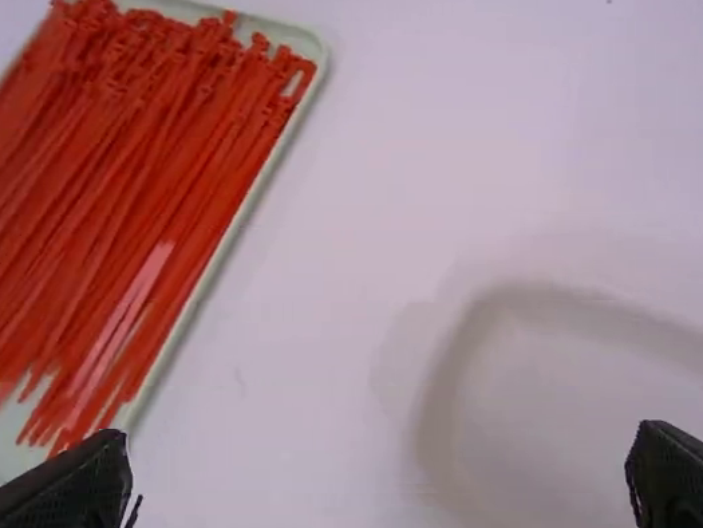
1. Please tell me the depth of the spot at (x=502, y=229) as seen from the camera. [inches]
12.7 in
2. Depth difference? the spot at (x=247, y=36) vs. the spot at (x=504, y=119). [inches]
2.6 in
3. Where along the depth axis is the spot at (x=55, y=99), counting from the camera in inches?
16.6 in
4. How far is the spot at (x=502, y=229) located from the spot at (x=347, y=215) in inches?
4.0 in
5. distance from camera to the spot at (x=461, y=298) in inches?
12.4 in
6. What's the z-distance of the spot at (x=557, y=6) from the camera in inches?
14.8 in
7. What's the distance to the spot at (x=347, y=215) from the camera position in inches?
13.7 in
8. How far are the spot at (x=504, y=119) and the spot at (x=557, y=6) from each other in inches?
4.2 in
